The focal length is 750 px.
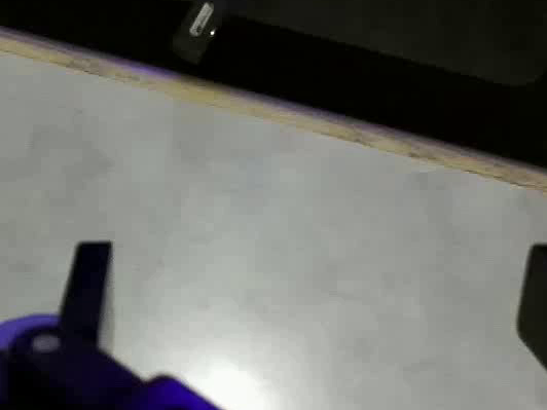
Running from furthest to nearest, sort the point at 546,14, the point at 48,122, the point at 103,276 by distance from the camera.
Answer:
the point at 546,14, the point at 48,122, the point at 103,276

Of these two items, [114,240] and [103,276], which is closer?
[103,276]

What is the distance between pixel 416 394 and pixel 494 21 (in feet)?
0.72

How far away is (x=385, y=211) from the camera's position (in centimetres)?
43.7

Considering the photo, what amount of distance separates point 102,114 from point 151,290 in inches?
4.15

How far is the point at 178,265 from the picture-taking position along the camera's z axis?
0.43 meters

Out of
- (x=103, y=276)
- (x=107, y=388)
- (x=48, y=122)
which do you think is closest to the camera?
(x=107, y=388)

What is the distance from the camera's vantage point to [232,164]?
42.5 cm

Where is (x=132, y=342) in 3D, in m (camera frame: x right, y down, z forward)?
(-0.083, 0.081, 0.439)

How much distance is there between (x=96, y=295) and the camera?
0.424ft

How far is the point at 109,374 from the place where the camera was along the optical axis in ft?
0.34

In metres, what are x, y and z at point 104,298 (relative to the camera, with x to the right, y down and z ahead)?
(-0.030, 0.017, 0.132)

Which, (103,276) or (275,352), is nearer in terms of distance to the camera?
(103,276)

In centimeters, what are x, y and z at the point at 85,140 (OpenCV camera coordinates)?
(-10.6, -3.6, 41.5)

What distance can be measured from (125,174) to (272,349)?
0.440 ft

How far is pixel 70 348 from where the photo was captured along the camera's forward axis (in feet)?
0.37

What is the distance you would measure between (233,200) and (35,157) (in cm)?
11.5

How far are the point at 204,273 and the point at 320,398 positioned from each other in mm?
102

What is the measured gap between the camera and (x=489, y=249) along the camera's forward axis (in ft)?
1.47

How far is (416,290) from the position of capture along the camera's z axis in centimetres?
44.8

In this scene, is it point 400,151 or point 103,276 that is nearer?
point 103,276

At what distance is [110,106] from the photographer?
1.356 feet

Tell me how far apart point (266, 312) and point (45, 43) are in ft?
0.65
